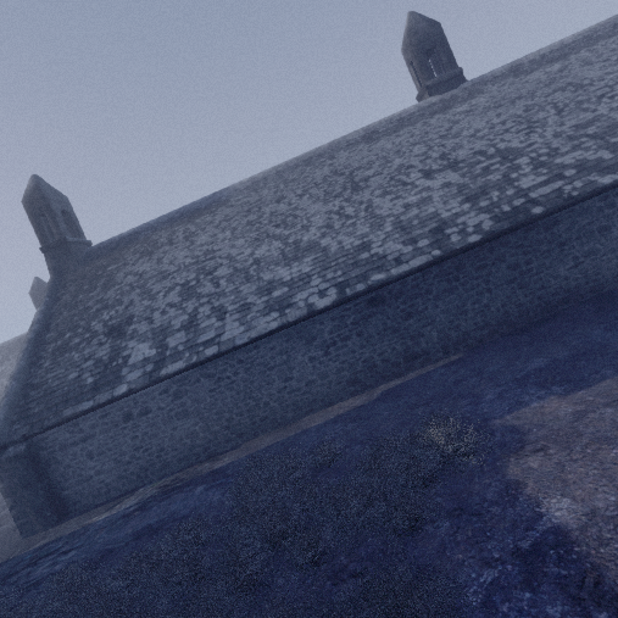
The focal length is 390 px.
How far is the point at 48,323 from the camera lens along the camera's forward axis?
50.6ft

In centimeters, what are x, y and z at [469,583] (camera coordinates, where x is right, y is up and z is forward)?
(184, -311, 467)

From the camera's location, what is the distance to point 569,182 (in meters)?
11.6

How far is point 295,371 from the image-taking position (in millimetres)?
11986

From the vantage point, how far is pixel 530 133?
13646mm

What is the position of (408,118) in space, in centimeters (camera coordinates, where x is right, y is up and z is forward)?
(448, 856, 1698)

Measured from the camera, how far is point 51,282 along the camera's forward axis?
55.6 feet

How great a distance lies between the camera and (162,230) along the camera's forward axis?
1719 cm

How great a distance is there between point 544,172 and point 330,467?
11.0 m

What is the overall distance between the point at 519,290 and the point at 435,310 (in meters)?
2.55

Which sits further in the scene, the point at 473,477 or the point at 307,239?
the point at 307,239

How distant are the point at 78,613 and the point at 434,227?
12161 millimetres

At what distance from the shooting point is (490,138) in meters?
14.2

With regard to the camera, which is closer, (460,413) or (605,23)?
(460,413)

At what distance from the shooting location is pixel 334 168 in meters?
16.2

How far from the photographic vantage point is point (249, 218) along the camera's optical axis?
616 inches

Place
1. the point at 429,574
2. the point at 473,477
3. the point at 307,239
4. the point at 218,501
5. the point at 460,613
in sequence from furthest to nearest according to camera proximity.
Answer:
the point at 307,239, the point at 218,501, the point at 473,477, the point at 429,574, the point at 460,613

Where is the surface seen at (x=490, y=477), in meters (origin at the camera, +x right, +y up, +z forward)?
(2.78, -2.56, 6.16)

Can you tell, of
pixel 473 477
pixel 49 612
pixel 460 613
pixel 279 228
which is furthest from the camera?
pixel 279 228

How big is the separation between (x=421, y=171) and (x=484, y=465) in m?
11.1

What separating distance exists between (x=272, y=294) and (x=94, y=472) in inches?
306

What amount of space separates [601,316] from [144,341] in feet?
43.8
